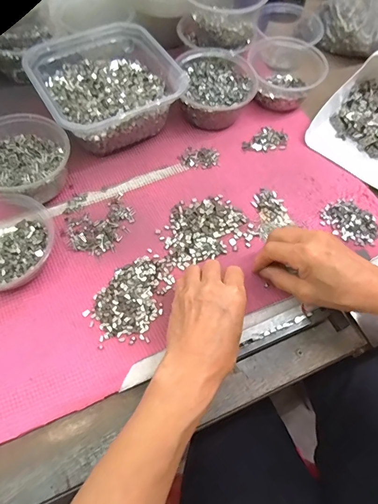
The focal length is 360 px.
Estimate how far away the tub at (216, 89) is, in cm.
51.7
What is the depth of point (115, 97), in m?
0.464
